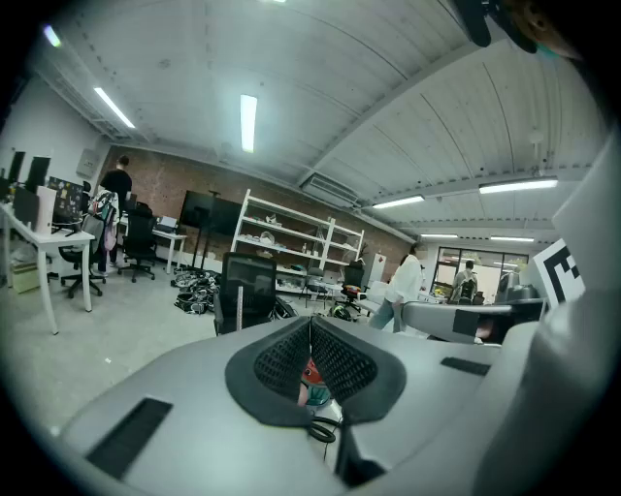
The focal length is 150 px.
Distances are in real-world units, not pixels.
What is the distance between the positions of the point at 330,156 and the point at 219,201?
241.8cm

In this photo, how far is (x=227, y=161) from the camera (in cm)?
312.2

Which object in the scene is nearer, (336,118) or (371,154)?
(336,118)

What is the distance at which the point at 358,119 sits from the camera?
155.9cm

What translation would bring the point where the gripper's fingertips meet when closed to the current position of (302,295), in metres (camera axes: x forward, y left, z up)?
(3.509, 0.202, -1.230)

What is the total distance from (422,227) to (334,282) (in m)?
4.027

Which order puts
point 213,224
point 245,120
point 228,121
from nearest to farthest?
1. point 245,120
2. point 228,121
3. point 213,224

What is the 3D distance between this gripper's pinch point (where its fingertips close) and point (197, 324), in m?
2.106

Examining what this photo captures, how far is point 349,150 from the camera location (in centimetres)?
229.3

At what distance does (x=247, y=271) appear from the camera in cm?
123.2

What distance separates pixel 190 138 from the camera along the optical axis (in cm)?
241.3

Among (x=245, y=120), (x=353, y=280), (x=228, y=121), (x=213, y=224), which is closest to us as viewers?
(x=245, y=120)

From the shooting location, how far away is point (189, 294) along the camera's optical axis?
67.98 inches

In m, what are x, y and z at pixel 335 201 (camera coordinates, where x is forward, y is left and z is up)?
(4.126, -0.731, 1.262)

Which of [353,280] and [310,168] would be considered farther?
[353,280]

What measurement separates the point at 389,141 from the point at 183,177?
4.436 metres

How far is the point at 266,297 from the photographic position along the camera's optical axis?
1263 millimetres

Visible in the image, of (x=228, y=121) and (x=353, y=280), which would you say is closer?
(x=228, y=121)

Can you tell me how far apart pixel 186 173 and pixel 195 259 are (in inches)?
84.64

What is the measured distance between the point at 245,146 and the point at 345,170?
80.37 inches

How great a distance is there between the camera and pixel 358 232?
15.904ft

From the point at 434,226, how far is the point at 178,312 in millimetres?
6398

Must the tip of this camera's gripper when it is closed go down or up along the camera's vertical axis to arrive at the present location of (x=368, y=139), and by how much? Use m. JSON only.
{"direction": "up", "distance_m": 1.693}

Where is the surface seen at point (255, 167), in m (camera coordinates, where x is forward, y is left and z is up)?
(3.541, 1.446, 2.101)

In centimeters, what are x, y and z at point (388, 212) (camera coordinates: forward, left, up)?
(454.2, -263.5, 110.6)

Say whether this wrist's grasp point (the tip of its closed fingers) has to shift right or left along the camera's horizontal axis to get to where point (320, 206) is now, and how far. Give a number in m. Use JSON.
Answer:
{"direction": "right", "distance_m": 0.311}

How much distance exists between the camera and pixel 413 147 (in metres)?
1.707
